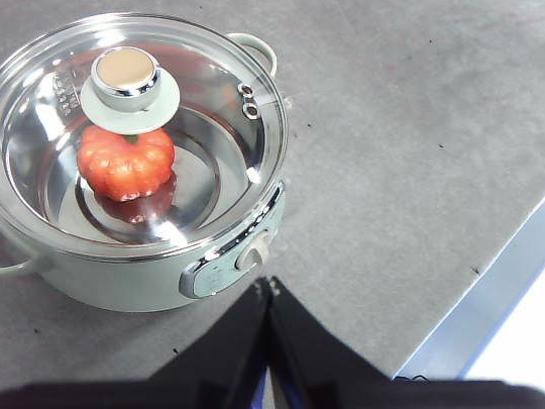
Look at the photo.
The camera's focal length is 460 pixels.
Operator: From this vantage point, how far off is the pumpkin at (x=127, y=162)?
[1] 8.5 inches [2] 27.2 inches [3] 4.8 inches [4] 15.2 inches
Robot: 4
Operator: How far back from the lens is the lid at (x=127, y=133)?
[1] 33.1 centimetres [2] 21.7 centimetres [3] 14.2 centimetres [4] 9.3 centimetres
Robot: 1
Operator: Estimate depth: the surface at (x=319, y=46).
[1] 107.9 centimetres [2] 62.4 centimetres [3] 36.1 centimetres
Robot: 2
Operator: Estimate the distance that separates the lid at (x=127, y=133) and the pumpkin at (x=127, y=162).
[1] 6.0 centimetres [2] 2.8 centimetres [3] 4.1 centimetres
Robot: 1
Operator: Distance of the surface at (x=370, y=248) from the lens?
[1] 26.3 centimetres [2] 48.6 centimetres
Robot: 2
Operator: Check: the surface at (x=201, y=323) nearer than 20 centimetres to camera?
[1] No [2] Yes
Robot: 1
